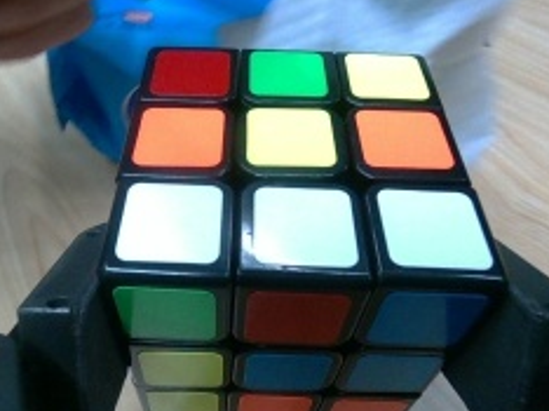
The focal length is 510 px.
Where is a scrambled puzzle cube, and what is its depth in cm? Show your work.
Location: (303, 271)
Edge pixels: (109, 230), (494, 244)
Size in pixels = √((494 − 109)² + (244 − 230)²) = 385 px
True size ≈ 5.5 cm
Distance = focal length × true size / size in pixels = 510 × 5.5 / 385 = 7.3 cm
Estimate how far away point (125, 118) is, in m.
0.22
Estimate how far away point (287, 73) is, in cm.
9.1
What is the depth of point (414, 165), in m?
0.08
